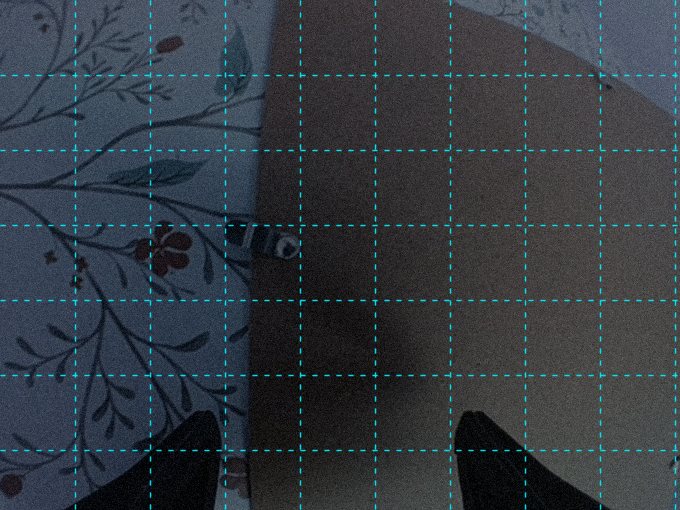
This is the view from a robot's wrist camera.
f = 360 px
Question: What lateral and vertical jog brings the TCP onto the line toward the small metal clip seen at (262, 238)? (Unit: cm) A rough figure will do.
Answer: Left 2 cm, then up 4 cm.

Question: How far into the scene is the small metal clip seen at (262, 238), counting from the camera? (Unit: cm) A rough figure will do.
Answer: Approx. 11 cm.

